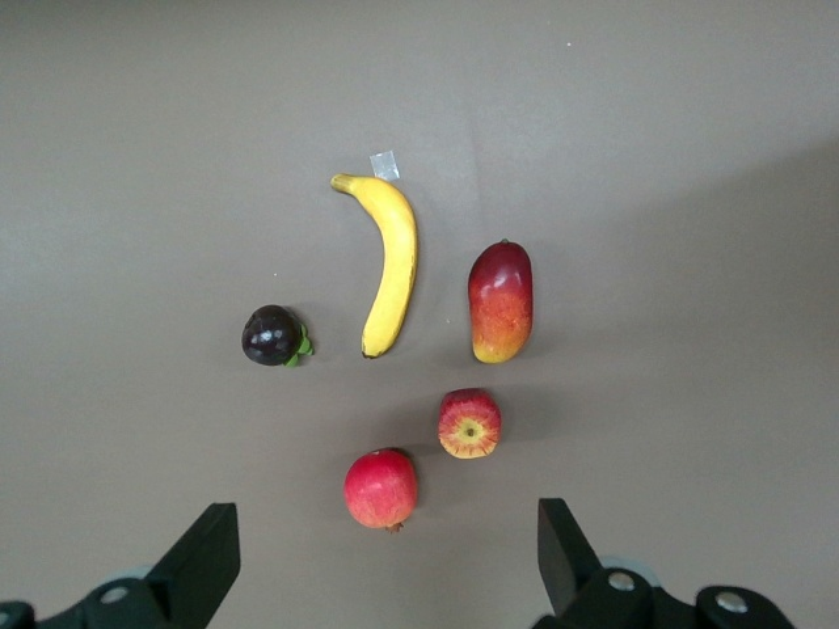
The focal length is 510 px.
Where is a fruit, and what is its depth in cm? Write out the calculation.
Location: (500, 275)
Endpoints: (498, 243), (502, 361)
Apparent span = √((502 − 498)² + (361 − 243)²) = 118 px
True span ≈ 11.5 cm
Depth = focal length × true span ÷ apparent span = 510 × 11.5 ÷ 118 = 49.7 cm
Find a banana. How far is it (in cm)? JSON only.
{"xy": [388, 209], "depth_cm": 49.4}
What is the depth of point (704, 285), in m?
0.517
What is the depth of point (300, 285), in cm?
54.8
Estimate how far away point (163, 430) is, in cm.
58.5
